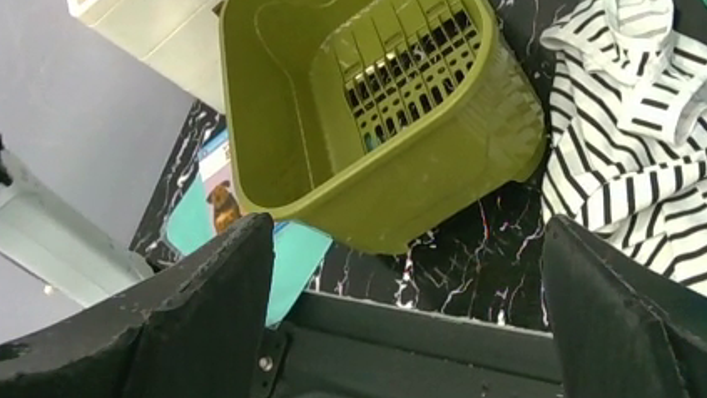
**If you had to point to where the striped cloth seen at (654, 169) isn't, would you point right or left of centre?**
left

**If the left half of the photo were blacked out, could you still see the part of the striped cloth seen at (654, 169)?**
yes

